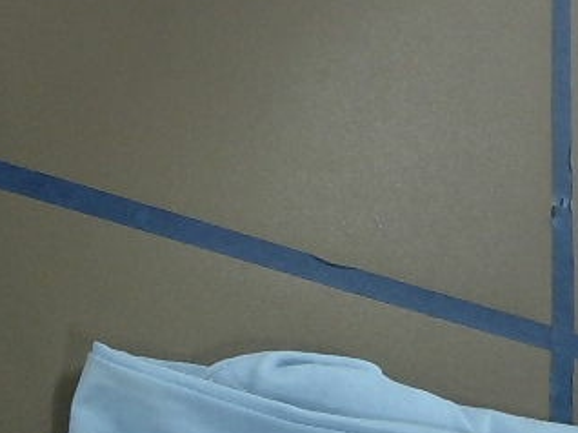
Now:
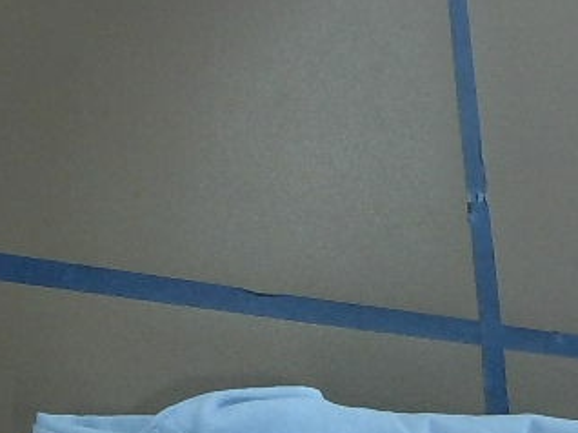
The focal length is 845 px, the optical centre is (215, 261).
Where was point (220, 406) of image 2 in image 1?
[278, 365]
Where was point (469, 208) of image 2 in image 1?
[553, 212]
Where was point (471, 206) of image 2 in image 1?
[555, 210]
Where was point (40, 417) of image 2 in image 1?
[97, 346]
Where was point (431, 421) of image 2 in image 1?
[492, 415]
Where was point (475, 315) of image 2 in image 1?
[547, 320]
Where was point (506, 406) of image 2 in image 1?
[570, 416]
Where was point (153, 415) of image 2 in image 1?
[208, 366]
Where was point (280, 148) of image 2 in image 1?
[367, 124]
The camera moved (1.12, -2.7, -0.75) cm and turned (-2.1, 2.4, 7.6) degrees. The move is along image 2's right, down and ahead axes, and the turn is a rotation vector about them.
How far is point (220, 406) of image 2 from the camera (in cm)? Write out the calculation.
In image 1: (278, 365)
Lens distortion: small
Without the rotation = (278, 365) rotated by (2.1, -2.4, -7.6) degrees = (253, 327)
Shift in y = 327 - 406 = -79 px
Pixels from centre = 327 - 261 = 66 px
Depth = (focal length × move down - pixels from centre × move ahead) / shift = (845 × (-2.7) - 66 × (-0.75)) / (-79) = (-2281.5 - (-49.5)) / (-79) = -2232 / (-79) = 28.3 cm
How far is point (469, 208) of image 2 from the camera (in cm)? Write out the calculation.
In image 1: (553, 212)
Lens distortion: small
Without the rotation = (553, 212) rotated by (2.1, -2.4, -7.6) degrees = (503, 140)
Shift in y = 140 - 208 = -68 px
Pixels from centre = 140 - 261 = -121 px
Depth = (focal length × move down - pixels from centre × move ahead) / shift = (845 × (-2.7) - (-121) × (-0.75)) / (-68) = (-2281.5 - 90.75) / (-68) = -2372.25 / (-68) = 34.9 cm
